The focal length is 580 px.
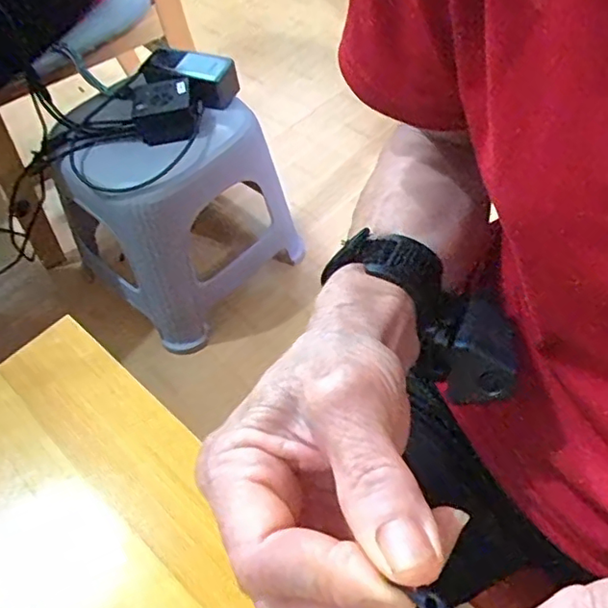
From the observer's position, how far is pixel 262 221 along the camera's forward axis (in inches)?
45.02

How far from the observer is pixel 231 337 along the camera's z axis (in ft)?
3.232

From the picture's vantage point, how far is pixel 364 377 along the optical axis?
18.7cm

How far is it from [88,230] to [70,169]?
0.172m

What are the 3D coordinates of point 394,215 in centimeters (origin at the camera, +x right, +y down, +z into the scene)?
(4.7, -4.6, 30.4)

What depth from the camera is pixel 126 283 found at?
0.923 meters

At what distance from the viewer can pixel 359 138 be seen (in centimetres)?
130.7

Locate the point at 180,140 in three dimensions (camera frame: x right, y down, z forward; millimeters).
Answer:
(-171, -226, 811)

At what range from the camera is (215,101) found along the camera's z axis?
814 mm

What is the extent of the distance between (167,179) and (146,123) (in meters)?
0.096

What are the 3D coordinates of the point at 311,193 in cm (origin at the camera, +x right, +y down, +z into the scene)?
(1.5, -22.2, 117.8)

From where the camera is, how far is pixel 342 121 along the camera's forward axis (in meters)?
1.344

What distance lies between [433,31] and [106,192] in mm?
581

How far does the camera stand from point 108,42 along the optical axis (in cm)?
90.4

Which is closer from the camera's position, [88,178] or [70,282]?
[88,178]

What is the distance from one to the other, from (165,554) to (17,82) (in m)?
0.814

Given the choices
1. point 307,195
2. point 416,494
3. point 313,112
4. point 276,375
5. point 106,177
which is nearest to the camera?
point 416,494

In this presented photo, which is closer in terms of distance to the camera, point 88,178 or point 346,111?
point 88,178

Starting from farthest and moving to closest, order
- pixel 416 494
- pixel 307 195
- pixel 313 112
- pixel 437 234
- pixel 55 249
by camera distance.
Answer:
pixel 313 112 > pixel 307 195 > pixel 55 249 > pixel 437 234 > pixel 416 494

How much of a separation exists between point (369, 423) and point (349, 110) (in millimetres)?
1293

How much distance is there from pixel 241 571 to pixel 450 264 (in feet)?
0.607

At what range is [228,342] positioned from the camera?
97.9cm
